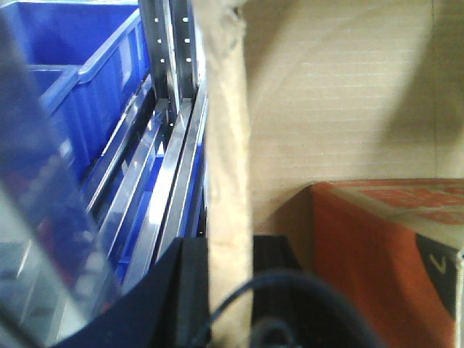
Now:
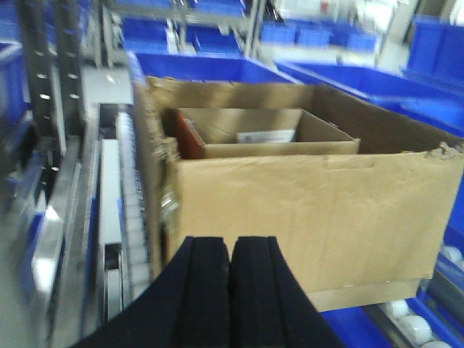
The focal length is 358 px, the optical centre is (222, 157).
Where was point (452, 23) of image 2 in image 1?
out of view
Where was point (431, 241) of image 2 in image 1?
out of view
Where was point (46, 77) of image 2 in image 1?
[163, 52]
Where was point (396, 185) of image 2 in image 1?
out of view
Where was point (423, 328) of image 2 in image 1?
out of view
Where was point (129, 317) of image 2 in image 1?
on the gripper
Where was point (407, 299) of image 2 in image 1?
out of view
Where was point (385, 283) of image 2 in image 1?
out of view
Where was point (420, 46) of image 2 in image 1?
out of view
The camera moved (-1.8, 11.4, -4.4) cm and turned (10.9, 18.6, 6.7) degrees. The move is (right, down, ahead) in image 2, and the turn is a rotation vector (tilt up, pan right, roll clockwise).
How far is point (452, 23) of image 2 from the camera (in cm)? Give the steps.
Match in image 1: out of view, so can't triangulate
Depth: about 98.4 cm
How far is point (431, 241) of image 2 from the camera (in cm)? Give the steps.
Match in image 1: out of view, so can't triangulate
Depth: about 39.7 cm
